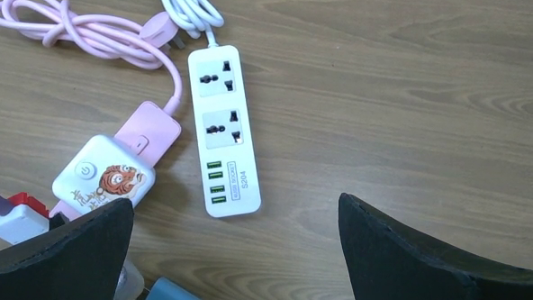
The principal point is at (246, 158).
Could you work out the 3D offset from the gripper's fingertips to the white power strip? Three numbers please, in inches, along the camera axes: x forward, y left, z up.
(6.3, 0.3, -0.4)
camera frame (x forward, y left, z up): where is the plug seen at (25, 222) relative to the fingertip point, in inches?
(0.5, 3.8, -0.4)
